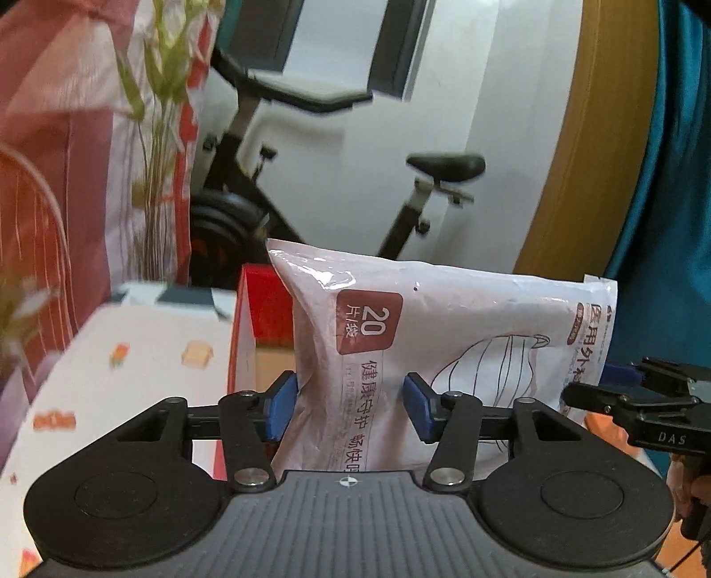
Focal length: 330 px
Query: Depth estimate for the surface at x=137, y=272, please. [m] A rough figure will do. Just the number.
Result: 0.58
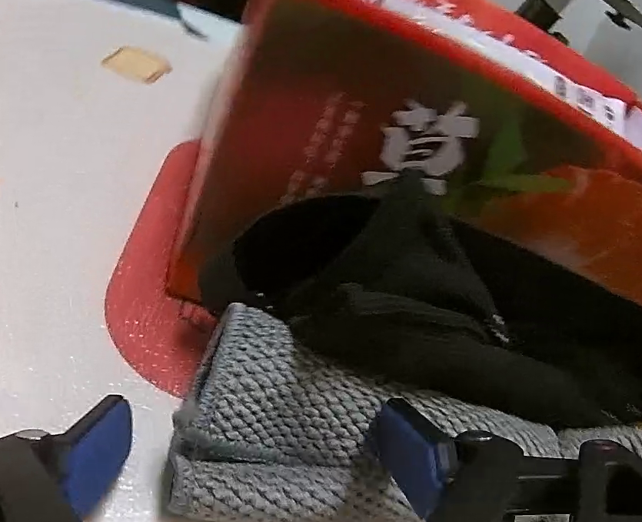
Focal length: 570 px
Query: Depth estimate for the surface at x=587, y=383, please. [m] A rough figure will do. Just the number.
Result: 0.20
